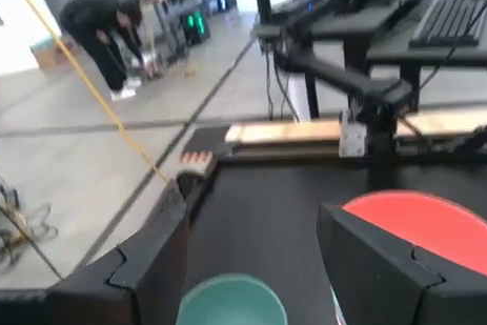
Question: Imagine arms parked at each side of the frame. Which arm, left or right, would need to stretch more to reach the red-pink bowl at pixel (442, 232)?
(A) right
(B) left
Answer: B

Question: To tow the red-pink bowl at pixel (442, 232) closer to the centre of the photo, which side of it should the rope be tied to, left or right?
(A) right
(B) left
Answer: B

